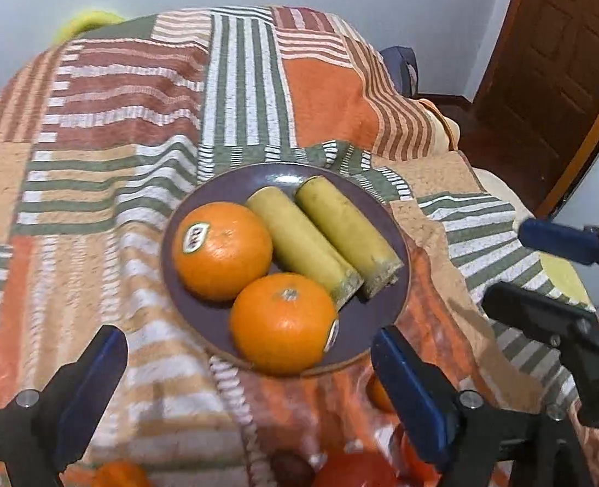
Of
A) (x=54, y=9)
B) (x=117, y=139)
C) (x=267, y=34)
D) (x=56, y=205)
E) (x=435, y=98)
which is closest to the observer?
(x=56, y=205)

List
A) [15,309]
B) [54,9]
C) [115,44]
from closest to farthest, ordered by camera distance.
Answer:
[15,309]
[115,44]
[54,9]

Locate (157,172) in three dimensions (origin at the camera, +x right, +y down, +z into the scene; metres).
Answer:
(-0.122, -0.062, 0.268)

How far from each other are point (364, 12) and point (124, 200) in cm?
145.1

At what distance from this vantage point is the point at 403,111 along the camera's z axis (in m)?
0.45

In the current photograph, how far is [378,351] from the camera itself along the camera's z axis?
110mm

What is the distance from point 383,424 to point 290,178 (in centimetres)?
21.9

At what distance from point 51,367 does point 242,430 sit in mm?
140

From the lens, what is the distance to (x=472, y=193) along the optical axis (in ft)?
1.17

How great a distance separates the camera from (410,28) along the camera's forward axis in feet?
4.52

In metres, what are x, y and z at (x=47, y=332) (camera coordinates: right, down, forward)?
(-0.181, 0.068, 0.189)

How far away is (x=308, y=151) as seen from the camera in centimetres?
35.4

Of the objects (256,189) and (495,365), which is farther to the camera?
(256,189)

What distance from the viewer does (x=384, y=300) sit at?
245 mm

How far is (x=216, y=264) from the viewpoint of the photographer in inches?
7.86

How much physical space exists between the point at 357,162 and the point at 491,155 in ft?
5.95

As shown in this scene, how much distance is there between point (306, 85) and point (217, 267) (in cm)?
31.1

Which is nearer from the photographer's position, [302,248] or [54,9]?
[302,248]

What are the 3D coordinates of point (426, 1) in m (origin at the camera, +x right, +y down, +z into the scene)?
(0.688, -1.178, 1.271)

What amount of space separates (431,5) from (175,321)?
183.6 cm

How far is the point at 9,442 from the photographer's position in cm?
4.3

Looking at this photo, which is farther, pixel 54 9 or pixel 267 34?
pixel 54 9

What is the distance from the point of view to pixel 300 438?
0.18m
